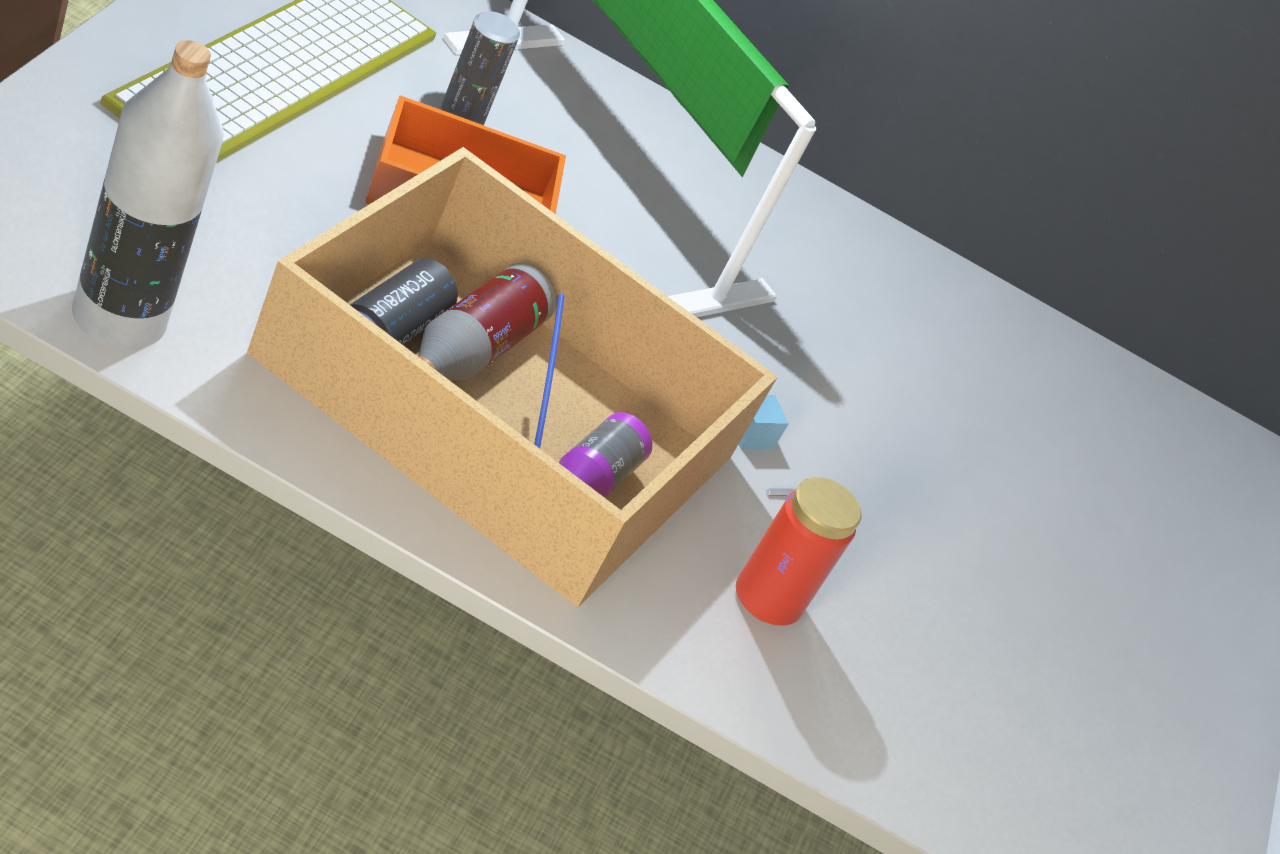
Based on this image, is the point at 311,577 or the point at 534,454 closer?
the point at 534,454

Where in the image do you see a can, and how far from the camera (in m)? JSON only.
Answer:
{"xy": [481, 67], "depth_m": 2.261}

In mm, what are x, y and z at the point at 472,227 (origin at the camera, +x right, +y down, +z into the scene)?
(-173, -206, 2127)

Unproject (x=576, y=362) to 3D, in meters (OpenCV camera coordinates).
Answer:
(-0.065, -0.066, 2.115)

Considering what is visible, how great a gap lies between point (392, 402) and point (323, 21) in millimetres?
653

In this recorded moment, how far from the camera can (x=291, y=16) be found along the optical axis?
2326mm

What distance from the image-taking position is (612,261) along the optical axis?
6.754 ft

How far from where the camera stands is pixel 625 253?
89.72 inches

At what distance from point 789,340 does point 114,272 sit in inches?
30.47

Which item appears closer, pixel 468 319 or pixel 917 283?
pixel 468 319

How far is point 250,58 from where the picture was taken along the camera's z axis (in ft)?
7.38

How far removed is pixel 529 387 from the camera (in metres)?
2.06

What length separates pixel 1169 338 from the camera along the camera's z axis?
2.49 metres

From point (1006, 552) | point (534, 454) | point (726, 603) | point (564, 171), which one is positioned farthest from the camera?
point (564, 171)

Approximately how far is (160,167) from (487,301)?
0.39 metres

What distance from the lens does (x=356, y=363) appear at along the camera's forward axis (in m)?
1.88

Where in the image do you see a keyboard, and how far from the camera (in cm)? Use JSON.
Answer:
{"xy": [294, 62], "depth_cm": 226.9}

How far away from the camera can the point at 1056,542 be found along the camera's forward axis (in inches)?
86.85

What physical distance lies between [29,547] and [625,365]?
1.06 metres
